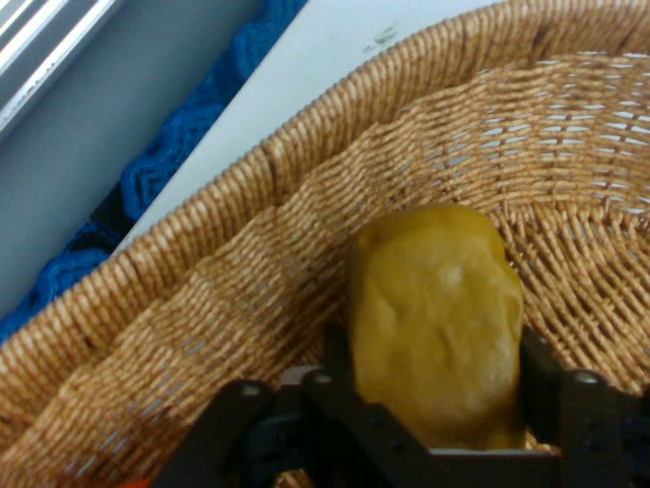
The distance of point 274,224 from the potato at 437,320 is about seven centimetres.
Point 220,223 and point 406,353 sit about seven centimetres from each other.
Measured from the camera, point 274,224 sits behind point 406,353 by five centimetres.
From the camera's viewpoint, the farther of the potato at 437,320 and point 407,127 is point 407,127.
